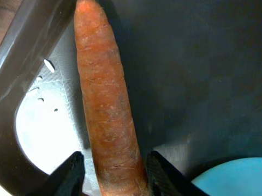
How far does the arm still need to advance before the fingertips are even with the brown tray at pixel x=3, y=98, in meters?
Close to 0.006 meters.
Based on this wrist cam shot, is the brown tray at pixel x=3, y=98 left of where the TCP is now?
Yep
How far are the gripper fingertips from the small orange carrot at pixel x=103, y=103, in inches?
The gap is 1.5 inches.
